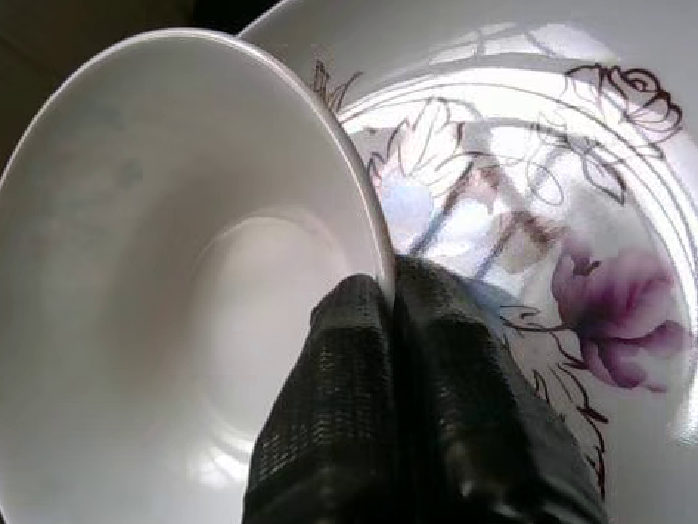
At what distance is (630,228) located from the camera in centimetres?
12.6

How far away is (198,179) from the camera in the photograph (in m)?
0.146

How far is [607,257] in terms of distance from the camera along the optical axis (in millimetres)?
127

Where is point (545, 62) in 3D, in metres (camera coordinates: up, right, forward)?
(0.047, 0.046, 0.140)

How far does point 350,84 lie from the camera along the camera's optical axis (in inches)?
6.69

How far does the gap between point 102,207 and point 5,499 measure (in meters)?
0.071

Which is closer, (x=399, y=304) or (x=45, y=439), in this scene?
(x=399, y=304)

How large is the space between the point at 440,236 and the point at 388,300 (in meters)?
0.064

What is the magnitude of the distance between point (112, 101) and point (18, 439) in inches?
3.27

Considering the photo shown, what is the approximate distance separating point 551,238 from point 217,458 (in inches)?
3.74

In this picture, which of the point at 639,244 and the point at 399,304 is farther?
the point at 639,244

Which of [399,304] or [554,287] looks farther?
[554,287]

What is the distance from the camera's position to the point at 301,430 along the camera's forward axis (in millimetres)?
64

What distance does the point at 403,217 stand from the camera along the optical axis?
0.503 ft

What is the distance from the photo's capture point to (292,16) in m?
0.169

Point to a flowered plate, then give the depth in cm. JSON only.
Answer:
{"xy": [630, 273], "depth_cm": 12.4}

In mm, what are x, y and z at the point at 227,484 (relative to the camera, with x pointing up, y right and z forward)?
(-54, -29, 144)

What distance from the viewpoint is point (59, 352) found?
0.499ft

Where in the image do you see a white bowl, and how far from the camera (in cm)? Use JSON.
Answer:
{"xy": [145, 303], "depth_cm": 15.7}
